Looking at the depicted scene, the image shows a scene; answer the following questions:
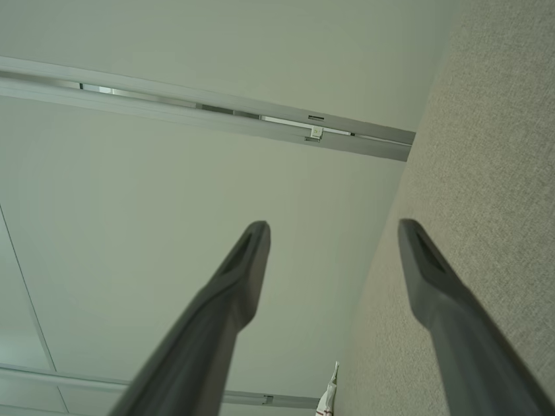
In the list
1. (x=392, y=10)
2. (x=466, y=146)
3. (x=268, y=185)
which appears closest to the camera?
(x=466, y=146)

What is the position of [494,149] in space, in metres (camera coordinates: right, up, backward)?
(0.156, 0.042, -0.213)

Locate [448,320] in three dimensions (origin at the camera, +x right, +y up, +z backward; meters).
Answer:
(0.039, -0.026, -0.069)

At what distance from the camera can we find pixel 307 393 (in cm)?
103.3

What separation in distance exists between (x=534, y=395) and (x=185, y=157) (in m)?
0.732

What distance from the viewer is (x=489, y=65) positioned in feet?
0.775

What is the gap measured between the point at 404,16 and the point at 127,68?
0.530 m

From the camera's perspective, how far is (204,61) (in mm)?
630

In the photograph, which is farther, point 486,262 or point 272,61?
point 272,61

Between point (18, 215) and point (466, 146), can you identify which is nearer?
point (466, 146)

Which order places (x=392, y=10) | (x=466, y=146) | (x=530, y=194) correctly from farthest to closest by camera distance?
(x=392, y=10) > (x=466, y=146) > (x=530, y=194)

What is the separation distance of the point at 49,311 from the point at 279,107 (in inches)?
33.87

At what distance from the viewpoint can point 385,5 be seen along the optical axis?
0.551m

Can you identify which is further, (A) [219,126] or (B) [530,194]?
(A) [219,126]

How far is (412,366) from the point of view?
0.282 m

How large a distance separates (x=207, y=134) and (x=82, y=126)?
25.7 centimetres

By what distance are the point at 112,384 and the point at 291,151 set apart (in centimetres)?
96.4

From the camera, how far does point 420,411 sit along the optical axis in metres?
0.257

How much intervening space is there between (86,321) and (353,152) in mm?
868

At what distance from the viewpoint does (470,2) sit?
290 millimetres

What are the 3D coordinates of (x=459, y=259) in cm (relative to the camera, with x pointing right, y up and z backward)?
(14.1, -4.0, -23.5)

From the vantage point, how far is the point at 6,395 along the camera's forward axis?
1.183 meters

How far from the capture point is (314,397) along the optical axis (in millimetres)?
1042
